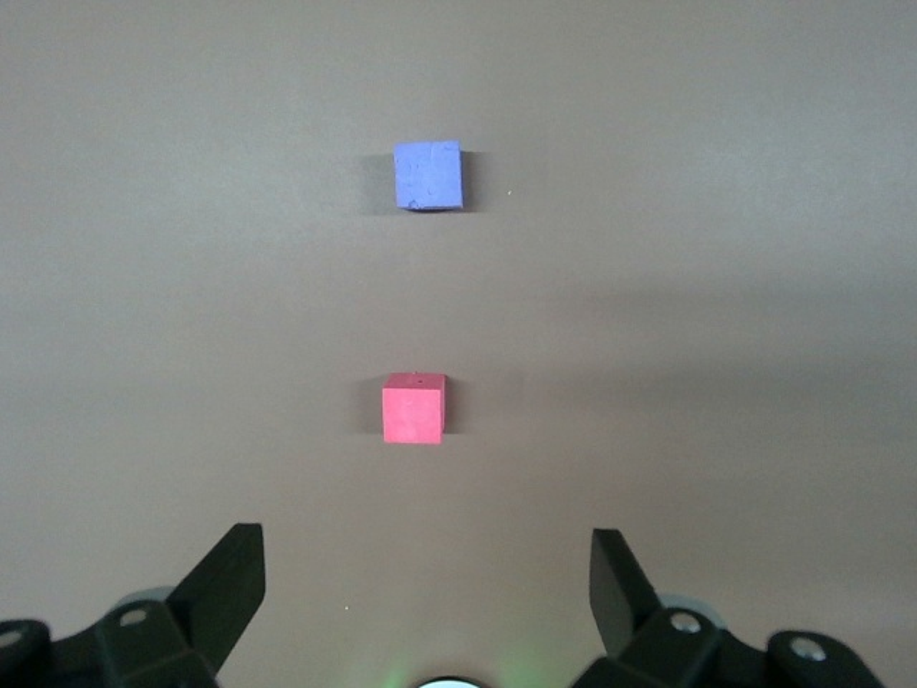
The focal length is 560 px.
(1) From the camera's perspective, if the gripper moves sideways to knock the pinkish-red cube at (413,409) aside, is the gripper side farthest from the pinkish-red cube at (413,409) its right or left?
Solution: right
(2) Would you agree or disagree with calling it a mistake to say the pinkish-red cube at (413,409) is left of the gripper from the camera's view?
Solution: disagree
